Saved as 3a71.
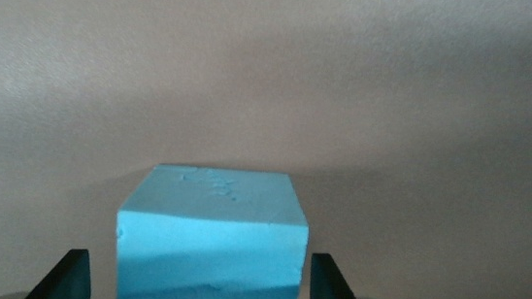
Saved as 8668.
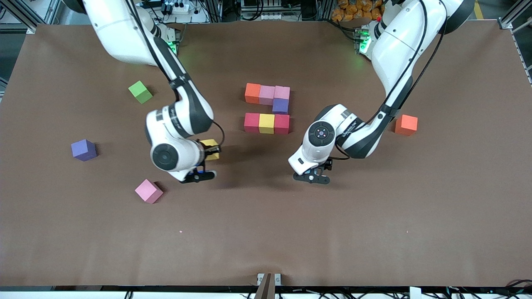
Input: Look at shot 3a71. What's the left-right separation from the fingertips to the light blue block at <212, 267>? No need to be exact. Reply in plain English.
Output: 6 millimeters right to line up with the light blue block at <212, 267>.
